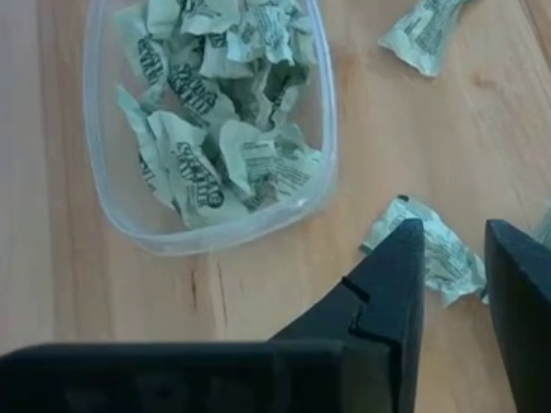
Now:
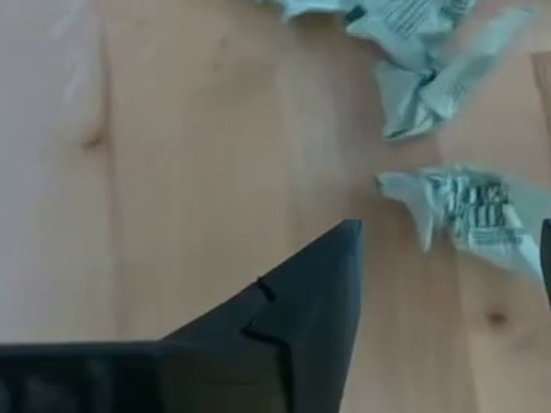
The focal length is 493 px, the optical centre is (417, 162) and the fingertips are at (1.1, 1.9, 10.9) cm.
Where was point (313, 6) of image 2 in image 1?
[462, 292]
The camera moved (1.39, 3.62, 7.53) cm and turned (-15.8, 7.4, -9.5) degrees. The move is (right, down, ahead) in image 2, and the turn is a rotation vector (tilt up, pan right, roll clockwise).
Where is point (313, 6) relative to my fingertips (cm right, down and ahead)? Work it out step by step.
Same point in image 1: (462, 292)
Lens distortion: small
With the camera's turn undone = (462, 292) rotated by (15.8, -7.4, 9.5) degrees = (387, 154)
Parallax in y = 154 - 6 = 148 px
Pixels from centre = 154 - 162 = -8 px
Depth = (focal length * move down - pixels from centre * move ahead) / parallax = (493 * 3.62 - (-8) * 7.53) / 148 = (1784.66 - (-60.24)) / 148 = 1844.9 / 148 = 12.5 cm
Right of the camera = (x - centre x) * depth / focal length = (313 - 417) * 12.5 / 493 = -2.6 cm
Down from the camera = (y - centre y) * depth / focal length = (6 - 162) * 12.5 / 493 = -4.0 cm
From the fingertips = (right, down, depth) - fingertips = (-2.6, -4.0, 12.5) - (1.1, 1.9, 10.9) = (-3.7, -5.9, 1.6) cm
Between the fingers? no
